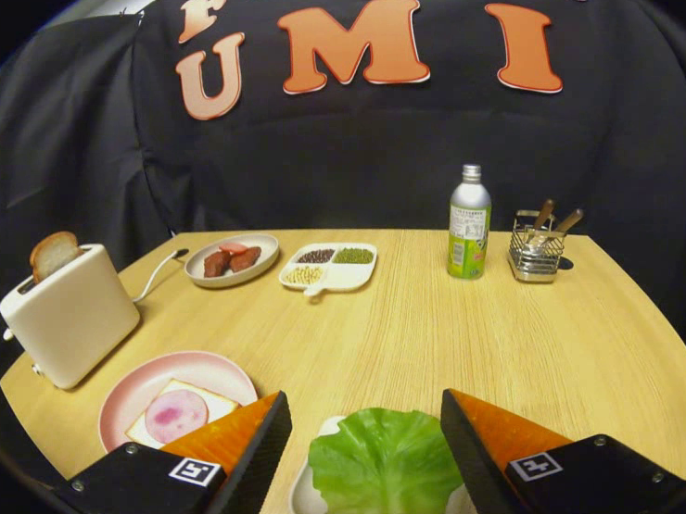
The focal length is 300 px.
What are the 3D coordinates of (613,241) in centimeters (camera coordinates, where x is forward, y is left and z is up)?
(53.4, -67.0, 5.9)

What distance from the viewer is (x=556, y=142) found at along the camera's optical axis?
0.493 meters

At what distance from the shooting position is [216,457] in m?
0.076

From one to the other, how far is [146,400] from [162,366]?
0.055m

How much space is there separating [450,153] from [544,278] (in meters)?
0.369

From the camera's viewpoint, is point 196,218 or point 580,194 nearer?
point 580,194

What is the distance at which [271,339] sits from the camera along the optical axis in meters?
0.367

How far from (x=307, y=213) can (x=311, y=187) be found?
87 mm

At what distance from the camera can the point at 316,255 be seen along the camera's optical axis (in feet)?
1.788

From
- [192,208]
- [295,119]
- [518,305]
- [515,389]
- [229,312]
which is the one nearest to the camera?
[515,389]

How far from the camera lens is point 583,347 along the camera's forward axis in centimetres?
26.5

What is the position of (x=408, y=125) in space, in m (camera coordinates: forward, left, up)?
(0.595, -0.136, 0.331)

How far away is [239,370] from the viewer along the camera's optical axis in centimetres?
27.9

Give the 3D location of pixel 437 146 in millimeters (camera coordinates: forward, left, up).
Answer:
(597, -198, 277)

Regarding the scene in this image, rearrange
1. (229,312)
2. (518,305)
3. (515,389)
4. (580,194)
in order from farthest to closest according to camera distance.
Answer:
1. (580,194)
2. (229,312)
3. (518,305)
4. (515,389)

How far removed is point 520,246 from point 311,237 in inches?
16.92

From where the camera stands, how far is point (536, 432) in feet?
0.258

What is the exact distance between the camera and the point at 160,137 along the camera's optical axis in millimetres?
914

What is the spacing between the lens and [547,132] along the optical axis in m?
0.492

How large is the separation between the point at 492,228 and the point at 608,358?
0.467 metres

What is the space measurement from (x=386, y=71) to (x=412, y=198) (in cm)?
34.8

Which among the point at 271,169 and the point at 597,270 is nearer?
the point at 597,270
